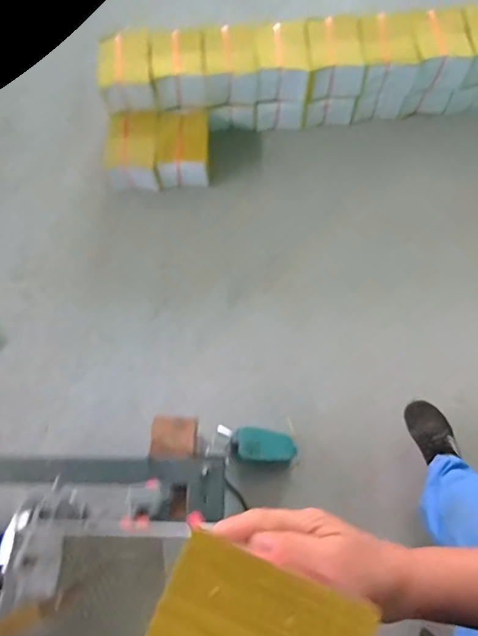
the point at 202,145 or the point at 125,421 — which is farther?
the point at 202,145

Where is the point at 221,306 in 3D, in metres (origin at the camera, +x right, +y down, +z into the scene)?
(-0.054, -0.035, 1.405)

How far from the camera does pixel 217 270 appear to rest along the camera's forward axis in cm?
141.5

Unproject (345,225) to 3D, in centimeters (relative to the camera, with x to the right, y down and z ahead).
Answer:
(36.3, -31.7, 156.1)

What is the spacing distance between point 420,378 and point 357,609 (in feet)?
3.951

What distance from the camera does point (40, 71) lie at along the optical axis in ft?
5.377

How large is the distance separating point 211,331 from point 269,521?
3.458ft

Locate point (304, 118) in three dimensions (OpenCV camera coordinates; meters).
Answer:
(0.210, -0.645, 1.473)

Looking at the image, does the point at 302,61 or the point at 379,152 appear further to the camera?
the point at 379,152

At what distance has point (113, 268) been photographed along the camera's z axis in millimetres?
1366

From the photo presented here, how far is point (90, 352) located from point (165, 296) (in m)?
0.270

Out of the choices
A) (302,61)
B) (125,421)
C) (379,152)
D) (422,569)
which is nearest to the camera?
(422,569)

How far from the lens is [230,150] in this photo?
146.3 cm

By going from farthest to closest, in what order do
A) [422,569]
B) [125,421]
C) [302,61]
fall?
[302,61] > [125,421] > [422,569]

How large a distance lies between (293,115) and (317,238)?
0.399m

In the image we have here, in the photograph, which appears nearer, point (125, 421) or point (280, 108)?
point (125, 421)

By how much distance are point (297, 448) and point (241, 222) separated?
721 millimetres

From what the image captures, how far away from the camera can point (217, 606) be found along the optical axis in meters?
0.264

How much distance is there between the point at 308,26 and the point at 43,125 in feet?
3.261

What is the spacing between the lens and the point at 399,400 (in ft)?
4.479

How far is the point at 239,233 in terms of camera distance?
4.786 ft

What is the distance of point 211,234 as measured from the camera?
4.688ft

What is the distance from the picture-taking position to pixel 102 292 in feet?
4.334
